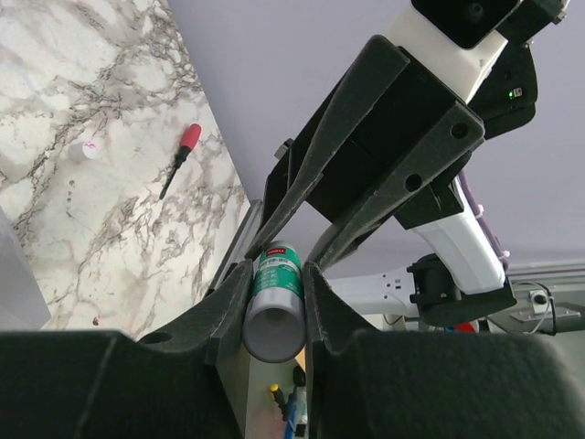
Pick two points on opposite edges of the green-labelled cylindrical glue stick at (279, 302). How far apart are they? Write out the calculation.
Real span ≈ 1.5 cm
Edge pixels: (249, 302), (303, 302)
Span in pixels = 303 − 249 = 54 px
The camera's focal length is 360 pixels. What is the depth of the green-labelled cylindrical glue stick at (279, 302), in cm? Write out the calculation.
Depth = focal length × real span ÷ span in pixels = 360 × 1.5 ÷ 54 = 10.0 cm
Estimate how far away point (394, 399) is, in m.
0.030
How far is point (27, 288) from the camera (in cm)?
31.2
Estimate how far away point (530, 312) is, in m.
0.780
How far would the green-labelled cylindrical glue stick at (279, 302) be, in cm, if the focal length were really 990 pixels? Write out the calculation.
Depth = focal length × real span ÷ span in pixels = 990 × 1.5 ÷ 54 = 27.5 cm
